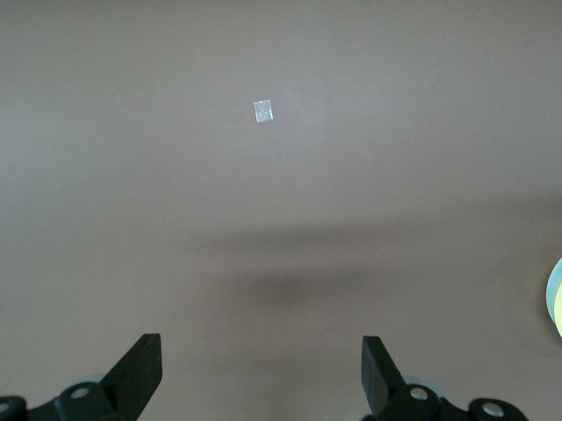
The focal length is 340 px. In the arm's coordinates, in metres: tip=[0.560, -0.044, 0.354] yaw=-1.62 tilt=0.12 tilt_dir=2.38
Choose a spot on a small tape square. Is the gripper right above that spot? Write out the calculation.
Small tape square: at (264, 114)
Going straight down, the gripper lands at: (295, 213)
Offset right in the image ≈ -0.043 m
Offset up in the image ≈ 0.146 m
Image right, in the arm's axes = (cos(yaw), sin(yaw)) = (cos(-1.62), sin(-1.62)) = (-0.049, -0.999)
Image up, in the arm's axes = (-sin(yaw), cos(yaw)) = (0.999, -0.049)
Move = offset right × image right + offset up × image up = -0.043 × (-0.049, -0.999) + 0.146 × (0.999, -0.049) = (0.148, 0.036) m
Target = tip + move = (0.560, -0.044) + (0.148, 0.036) = (0.708, -0.008) m
Length of the move = √(0.148² + 0.036²) = 0.152 m
Lined up (within 0.02 m)? 0.152 ≥ 0.02, so no
